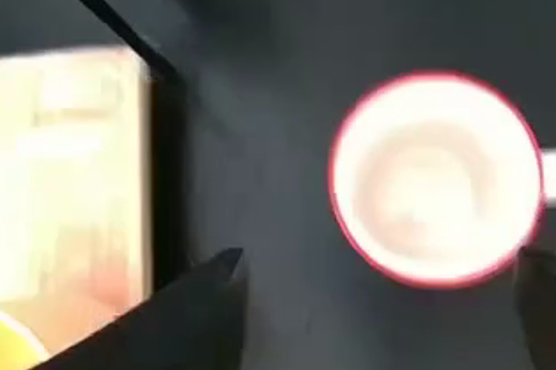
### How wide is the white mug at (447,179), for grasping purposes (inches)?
Close to 3.4 in.

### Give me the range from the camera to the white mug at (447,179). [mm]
It's roughly 232 mm from the lens.

